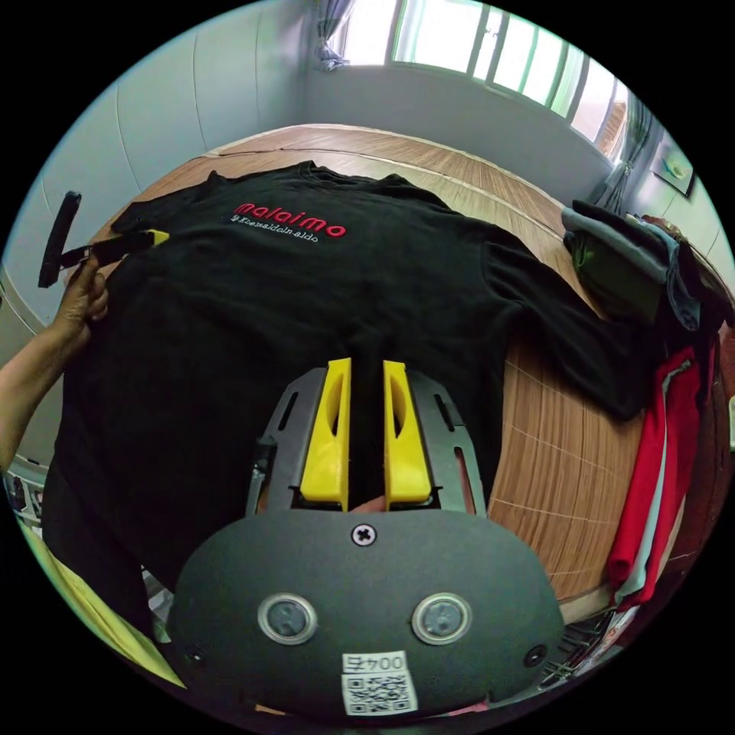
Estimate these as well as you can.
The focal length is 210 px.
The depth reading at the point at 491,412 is 18.0 cm.
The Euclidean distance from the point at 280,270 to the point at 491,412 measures 26.4 cm.
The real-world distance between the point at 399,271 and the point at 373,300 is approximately 5.8 cm.
